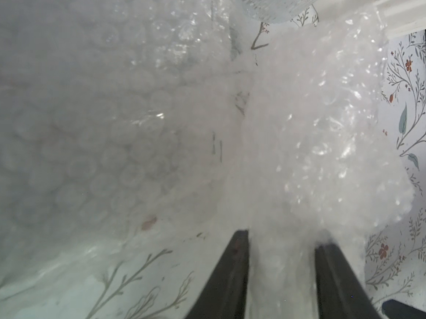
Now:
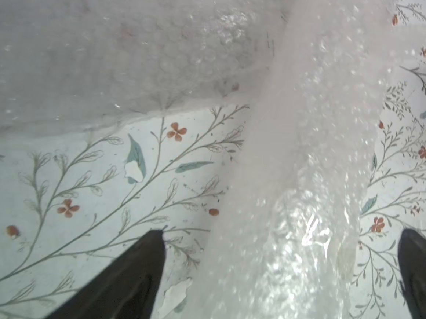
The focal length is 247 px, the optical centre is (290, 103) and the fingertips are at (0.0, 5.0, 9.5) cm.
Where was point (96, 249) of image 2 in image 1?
out of view
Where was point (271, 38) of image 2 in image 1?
[219, 138]
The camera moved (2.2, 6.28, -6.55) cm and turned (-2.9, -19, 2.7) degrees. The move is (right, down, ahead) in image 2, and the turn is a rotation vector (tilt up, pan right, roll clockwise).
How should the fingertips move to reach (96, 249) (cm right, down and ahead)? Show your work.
Same point in image 1: out of view, so can't triangulate
Depth by eye ≈ 17.8 cm
Right of the camera ≈ -14.0 cm
Down from the camera ≈ 9.9 cm
From the fingertips = (right, down, depth) − fingertips = (-14.0, 9.9, 17.8) − (0.0, 5.0, 9.5) = (-14.0, 4.9, 8.3) cm
If I closed now, would that point be between the fingertips? no
